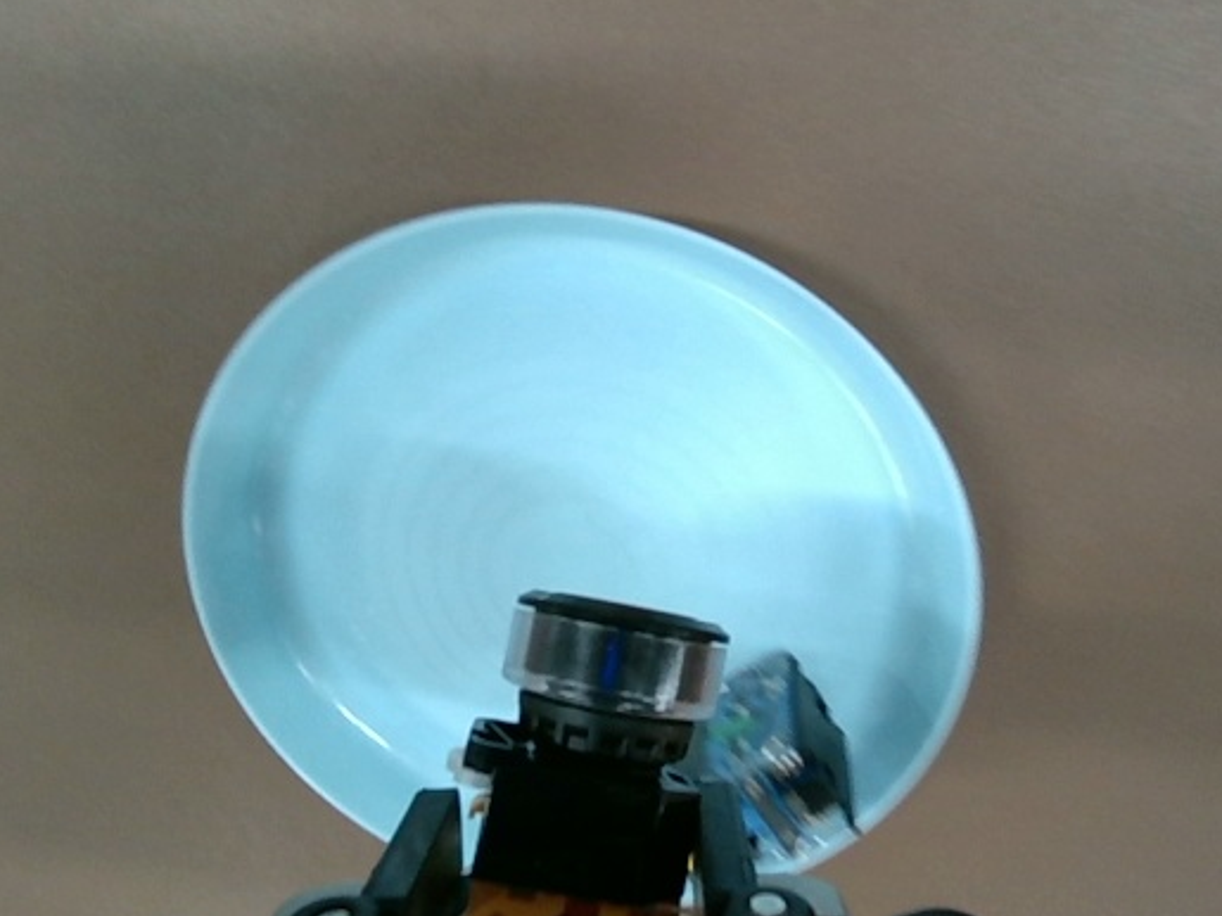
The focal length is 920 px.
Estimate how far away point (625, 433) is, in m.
0.21
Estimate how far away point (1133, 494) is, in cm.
20.2
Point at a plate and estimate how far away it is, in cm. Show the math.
Pixel: (501, 402)
Edges: (183, 528), (966, 509)
Apparent span = sqrt((966 - 183)^2 + (528 - 509)^2) = 783 px
Physical span ≈ 17.8 cm
Distance = focal length * physical span / apparent span = 920 * 17.8 / 783 = 20.9 cm
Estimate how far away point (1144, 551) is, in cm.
20.7
